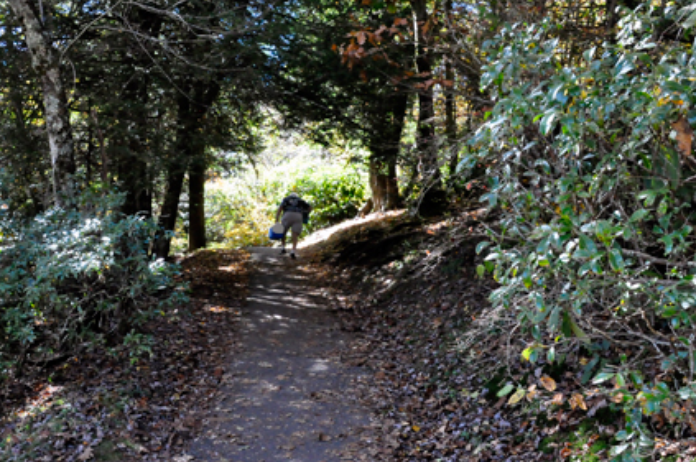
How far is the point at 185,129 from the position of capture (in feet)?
36.8

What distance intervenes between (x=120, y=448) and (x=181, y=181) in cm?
778

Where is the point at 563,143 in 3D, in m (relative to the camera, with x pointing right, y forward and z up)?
(1.41, 4.03, 0.57)

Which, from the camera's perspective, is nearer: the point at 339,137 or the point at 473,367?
the point at 473,367

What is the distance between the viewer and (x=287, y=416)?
22.4 ft

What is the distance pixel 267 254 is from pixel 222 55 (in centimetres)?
769

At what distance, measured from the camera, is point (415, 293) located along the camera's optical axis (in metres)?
10.3

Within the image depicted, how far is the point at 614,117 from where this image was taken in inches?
156

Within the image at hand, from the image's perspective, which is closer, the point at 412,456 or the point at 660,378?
the point at 660,378

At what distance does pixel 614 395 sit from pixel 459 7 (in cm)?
666

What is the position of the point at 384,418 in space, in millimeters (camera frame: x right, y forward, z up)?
(413, 6870, -2155)

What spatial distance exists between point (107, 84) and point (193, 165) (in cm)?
197

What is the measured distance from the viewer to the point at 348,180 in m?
21.8

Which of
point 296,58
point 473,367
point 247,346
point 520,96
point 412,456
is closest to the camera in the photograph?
point 520,96

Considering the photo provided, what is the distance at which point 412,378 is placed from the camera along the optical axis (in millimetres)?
7774

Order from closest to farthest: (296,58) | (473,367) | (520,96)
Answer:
1. (520,96)
2. (473,367)
3. (296,58)

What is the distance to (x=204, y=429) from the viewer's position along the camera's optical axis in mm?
6470

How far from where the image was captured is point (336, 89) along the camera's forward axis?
495 inches

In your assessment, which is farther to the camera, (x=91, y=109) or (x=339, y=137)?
(x=339, y=137)

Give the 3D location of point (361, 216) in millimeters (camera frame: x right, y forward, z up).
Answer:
(406, 19218, 456)

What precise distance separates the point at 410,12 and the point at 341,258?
5.72 metres

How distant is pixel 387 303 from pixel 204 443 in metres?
5.07

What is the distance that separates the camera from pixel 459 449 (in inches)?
235
